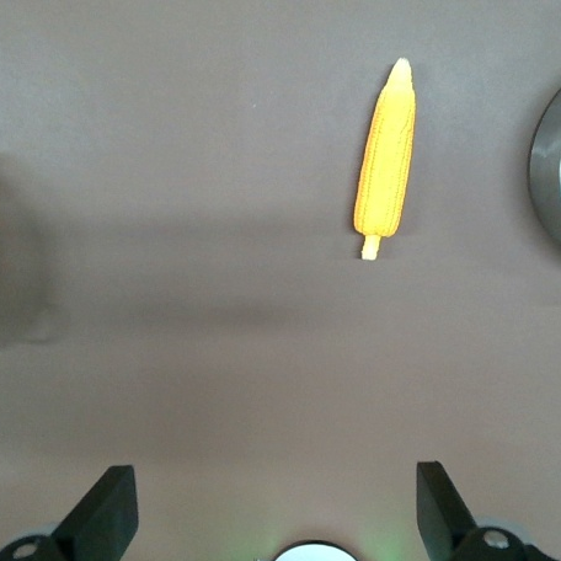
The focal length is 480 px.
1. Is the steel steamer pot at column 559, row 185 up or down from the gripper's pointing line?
up
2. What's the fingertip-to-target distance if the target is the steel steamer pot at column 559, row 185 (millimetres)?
407
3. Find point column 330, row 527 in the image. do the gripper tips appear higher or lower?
higher
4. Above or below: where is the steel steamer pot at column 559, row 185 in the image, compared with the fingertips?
above
